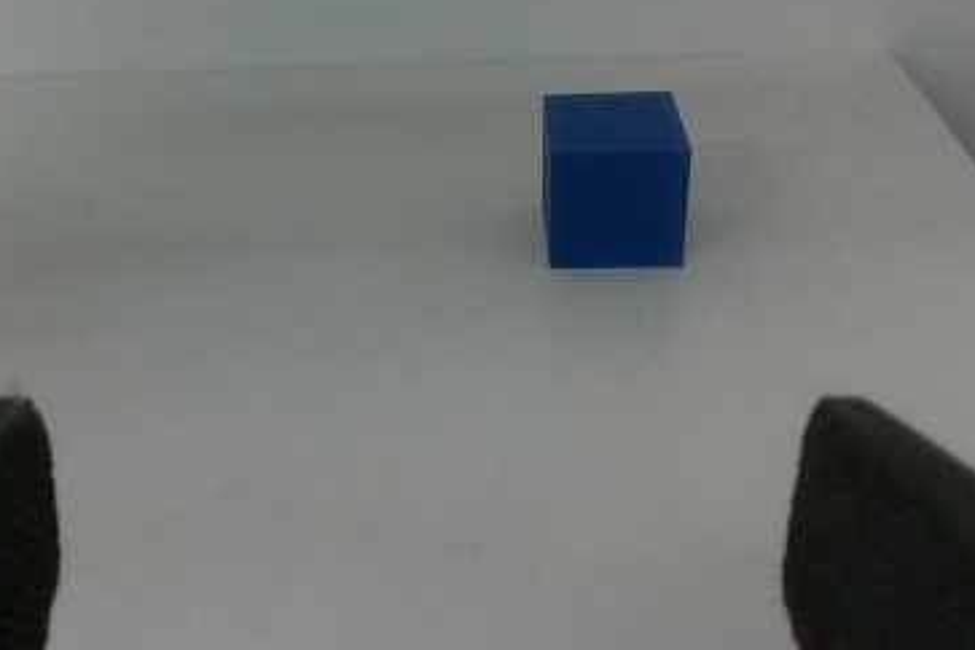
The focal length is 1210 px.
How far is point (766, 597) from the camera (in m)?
0.315
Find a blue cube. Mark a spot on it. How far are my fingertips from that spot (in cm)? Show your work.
Where the fingertips would meet: pixel (414, 500), depth ≈ 11.9 cm
Blue cube: pixel (616, 149), depth ≈ 43.0 cm
Ahead = object depth - fingertip depth = 43.0 - 11.9 = 31.1 cm
Right of the fingertips ≈ 9.1 cm
Down from the fingertips ≈ -4.0 cm
Distance = √(ahead² + right² + down²) = √(31.1² + 9.1² + (-4.0)²) = 32.6 cm
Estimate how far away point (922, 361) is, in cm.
39.6
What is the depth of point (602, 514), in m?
0.345
